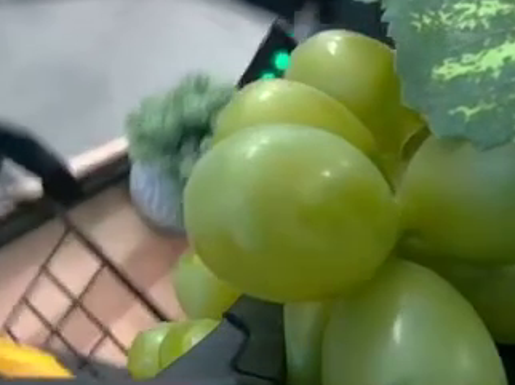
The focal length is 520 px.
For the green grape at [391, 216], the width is 3 cm.
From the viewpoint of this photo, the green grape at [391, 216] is 7 cm away.
